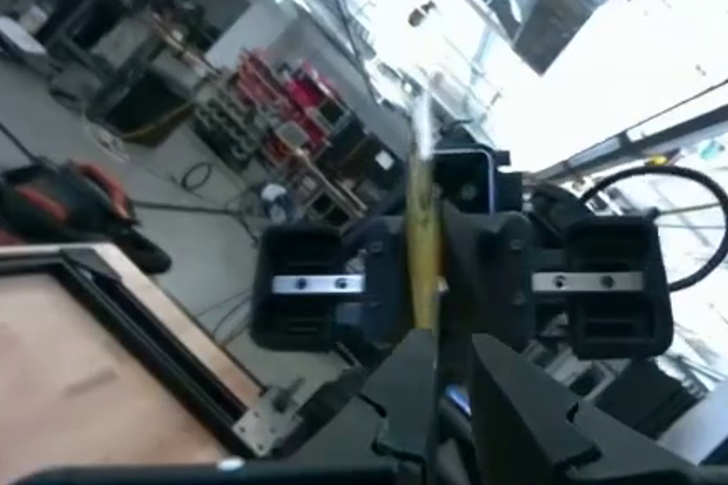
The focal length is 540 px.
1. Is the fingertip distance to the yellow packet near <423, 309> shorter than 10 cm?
yep
